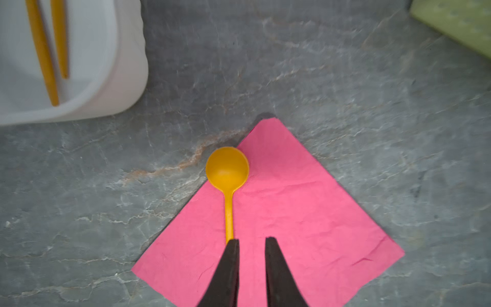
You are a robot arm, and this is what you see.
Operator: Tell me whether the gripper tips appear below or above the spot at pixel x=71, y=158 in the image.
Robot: The gripper tips appear below the spot at pixel x=71, y=158 in the image.
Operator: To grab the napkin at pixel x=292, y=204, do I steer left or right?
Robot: Right, as far as I can tell.
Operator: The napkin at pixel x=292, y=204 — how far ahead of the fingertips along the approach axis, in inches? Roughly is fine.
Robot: Something like 3in.
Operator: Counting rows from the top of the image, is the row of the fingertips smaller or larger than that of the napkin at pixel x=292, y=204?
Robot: The row number is larger for the fingertips.
